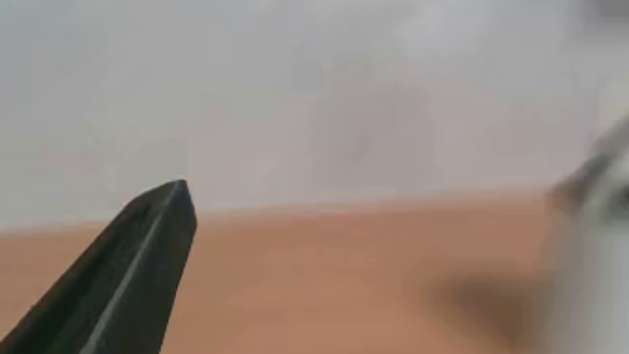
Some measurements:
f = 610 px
### distance from camera to the surface at (x=15, y=289)? Round it. Answer in a sentence.
The depth of the surface at (x=15, y=289) is 0.77 m.

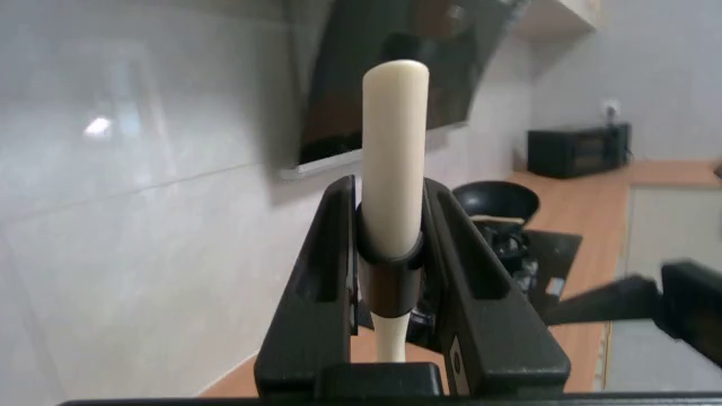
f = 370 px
### distance from camera to the surface at (x=245, y=98)? Round it. Answer in a sentence.
The depth of the surface at (x=245, y=98) is 0.75 m.

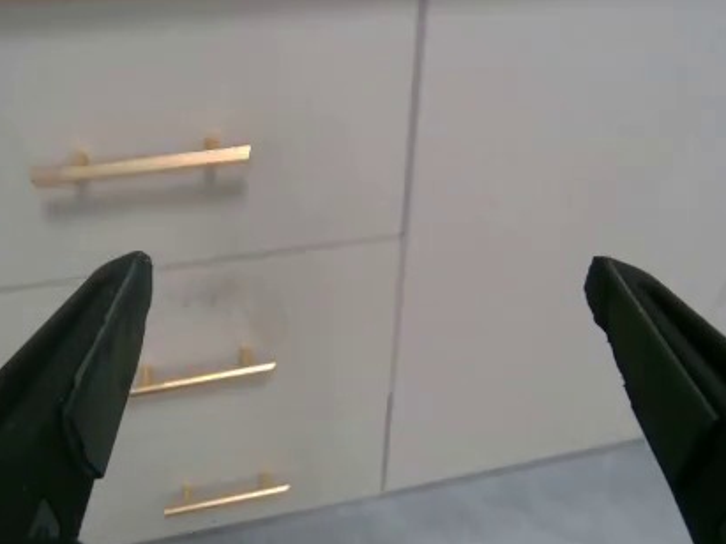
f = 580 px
### distance from camera to the surface at (x=476, y=431)? Round it. Answer in a sentence.
The depth of the surface at (x=476, y=431) is 0.73 m.

